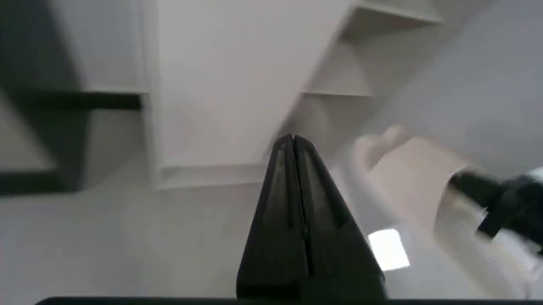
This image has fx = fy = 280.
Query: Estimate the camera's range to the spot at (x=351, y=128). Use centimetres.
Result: That's 85.2 centimetres.
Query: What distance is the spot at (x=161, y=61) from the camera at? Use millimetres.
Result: It's about 406 millimetres away.
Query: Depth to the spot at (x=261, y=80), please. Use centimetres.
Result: Somewhere near 49.3 centimetres.
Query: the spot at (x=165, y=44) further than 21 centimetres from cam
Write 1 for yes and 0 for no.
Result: 1
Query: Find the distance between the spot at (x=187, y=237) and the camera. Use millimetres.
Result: Maybe 843 millimetres.
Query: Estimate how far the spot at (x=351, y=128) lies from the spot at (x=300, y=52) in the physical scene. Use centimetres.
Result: I get 43.9 centimetres.
